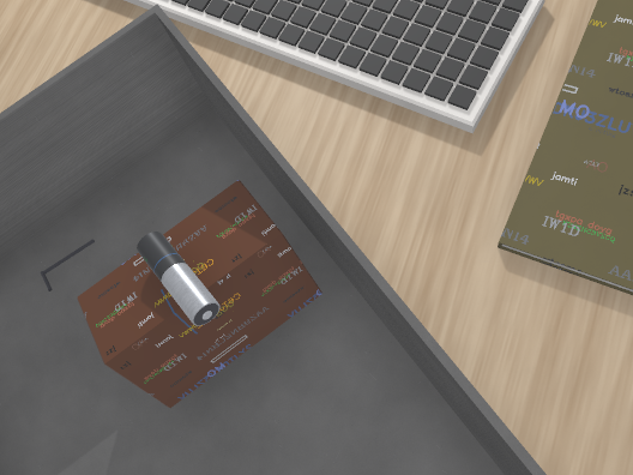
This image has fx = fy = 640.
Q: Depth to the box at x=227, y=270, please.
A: Around 0.382 m
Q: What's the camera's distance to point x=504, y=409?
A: Around 0.409 m
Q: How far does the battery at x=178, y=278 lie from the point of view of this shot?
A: Around 0.370 m
